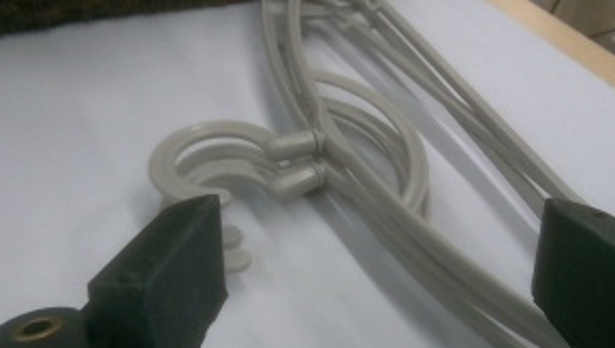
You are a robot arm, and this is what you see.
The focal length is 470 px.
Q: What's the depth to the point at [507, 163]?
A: approx. 28.0 cm
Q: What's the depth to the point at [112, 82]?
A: approx. 30.8 cm
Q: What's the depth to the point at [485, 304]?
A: approx. 20.2 cm
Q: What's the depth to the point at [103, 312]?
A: approx. 6.7 cm
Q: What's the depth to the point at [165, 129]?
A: approx. 28.3 cm
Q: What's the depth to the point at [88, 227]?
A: approx. 23.1 cm
